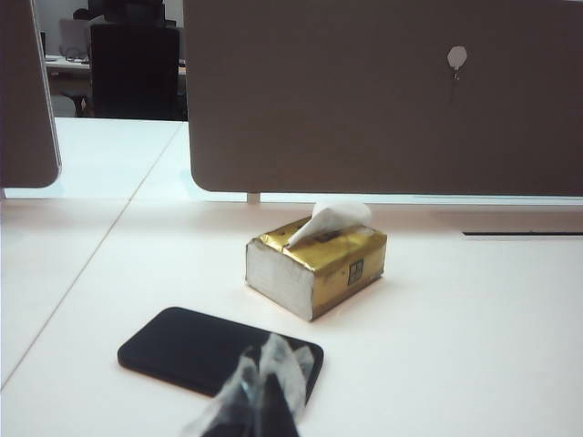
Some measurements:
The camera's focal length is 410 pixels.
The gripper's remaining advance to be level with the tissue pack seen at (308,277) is 25 centimeters.
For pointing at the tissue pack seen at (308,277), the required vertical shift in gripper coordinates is down.
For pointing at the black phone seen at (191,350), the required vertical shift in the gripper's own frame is down.
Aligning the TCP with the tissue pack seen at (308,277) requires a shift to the right.
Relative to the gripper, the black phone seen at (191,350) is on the left.
